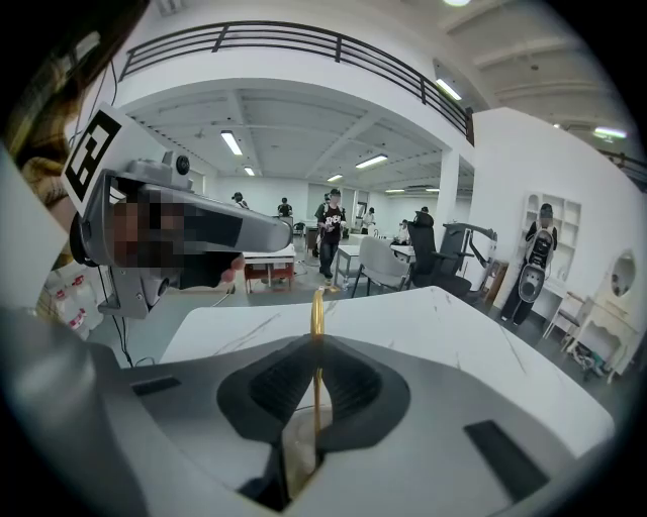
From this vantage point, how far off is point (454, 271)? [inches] 54.3 inches, roughly.
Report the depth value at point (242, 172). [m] The camera is 4.616 meters from point (242, 172).
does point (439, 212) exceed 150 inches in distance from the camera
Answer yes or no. no
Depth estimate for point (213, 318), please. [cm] Somewhere near 25.5 centimeters.
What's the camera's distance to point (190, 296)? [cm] Depth: 162.5 centimeters.
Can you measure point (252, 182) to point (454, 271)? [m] Roughly 6.101 meters.
